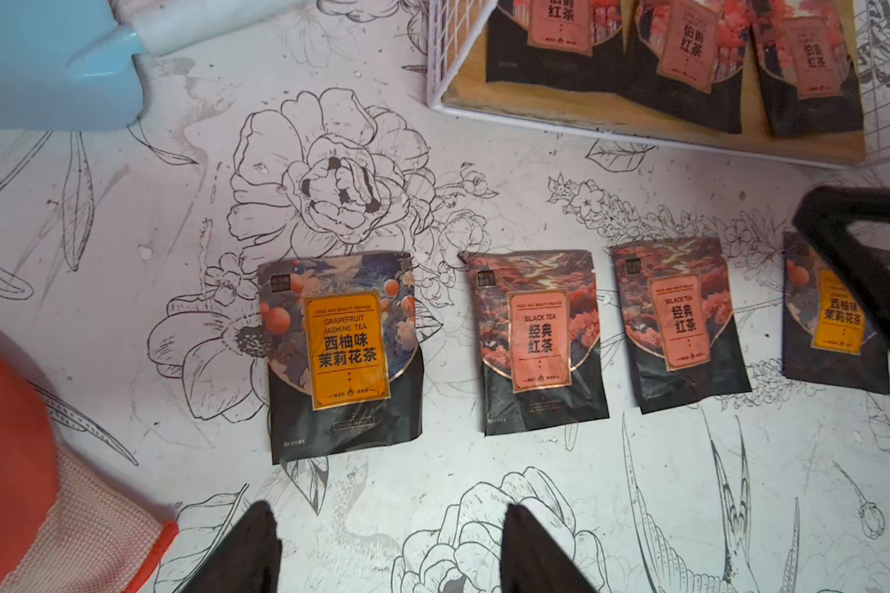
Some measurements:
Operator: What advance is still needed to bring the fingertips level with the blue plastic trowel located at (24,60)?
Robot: 144 millimeters more.
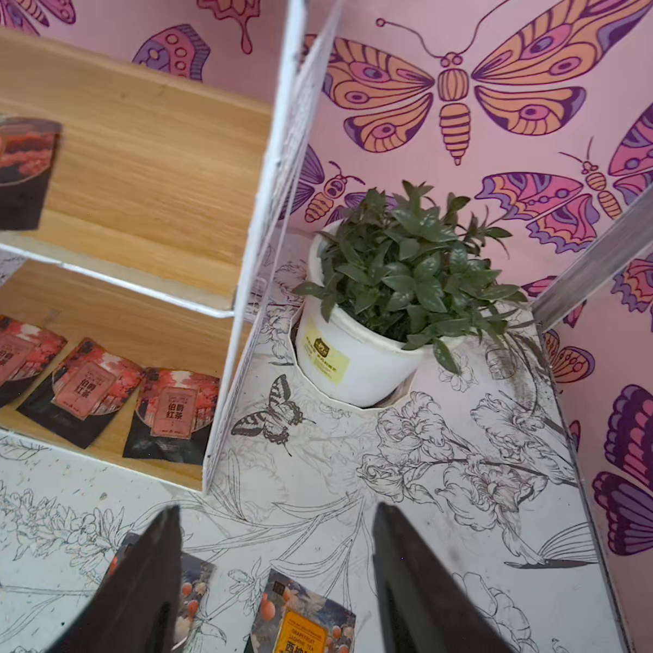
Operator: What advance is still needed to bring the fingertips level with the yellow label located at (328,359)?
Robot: 256 millimeters more.
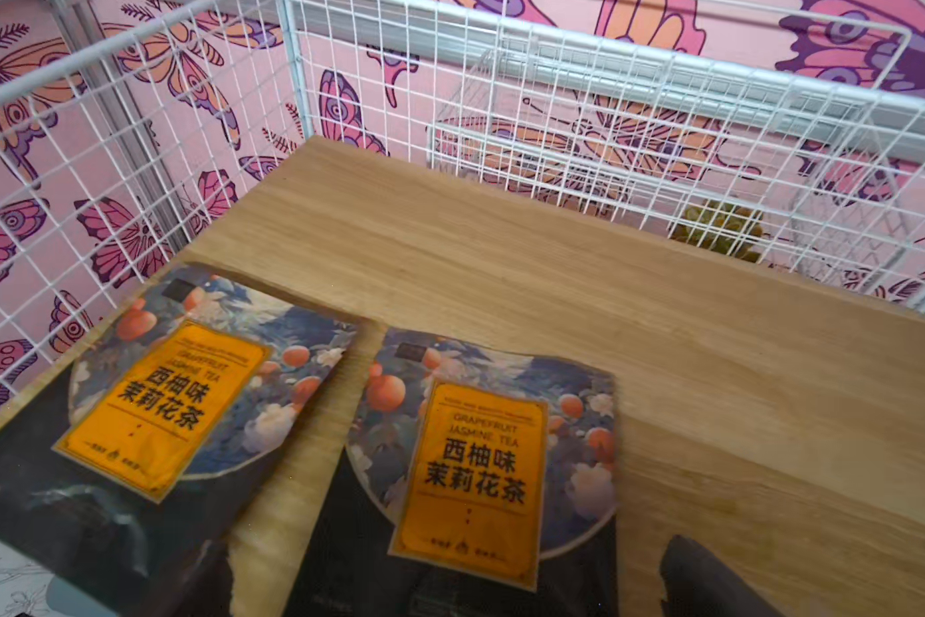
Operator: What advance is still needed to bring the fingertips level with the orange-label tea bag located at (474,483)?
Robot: 31 millimeters more.
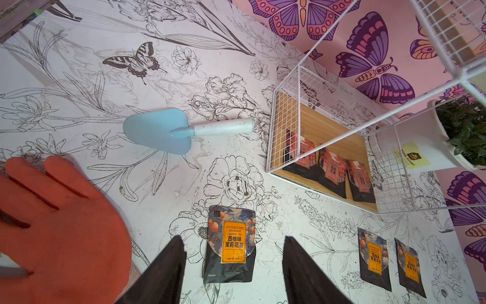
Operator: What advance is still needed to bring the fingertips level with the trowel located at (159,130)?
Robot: 171 millimeters more.
